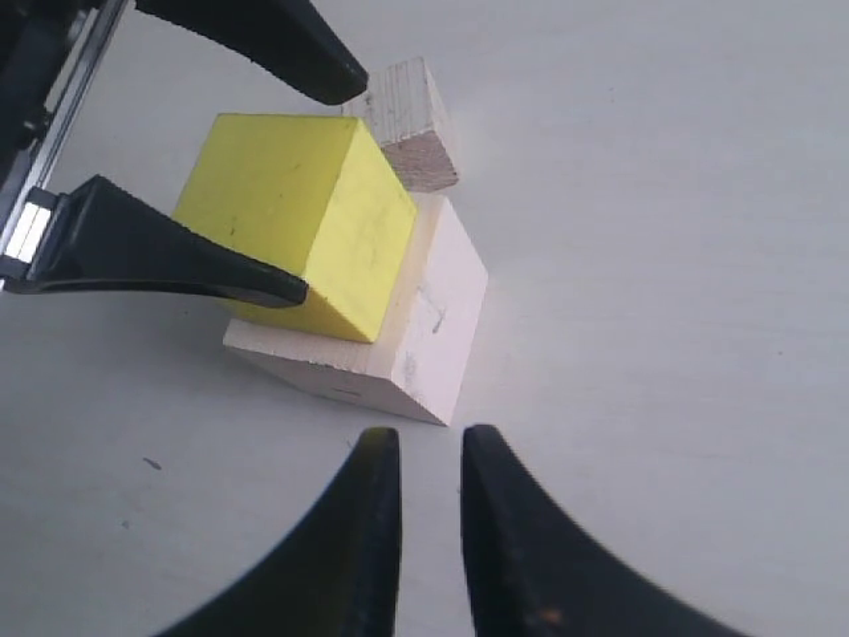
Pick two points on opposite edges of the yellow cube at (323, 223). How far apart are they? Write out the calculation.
Actual size ≈ 8.5 cm
Edges: (181, 197), (408, 239)
Size in the image = √((408 - 181)² + (239 - 197)²) = 231 px
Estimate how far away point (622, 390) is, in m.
0.29
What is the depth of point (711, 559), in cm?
25.7
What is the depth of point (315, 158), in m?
0.22
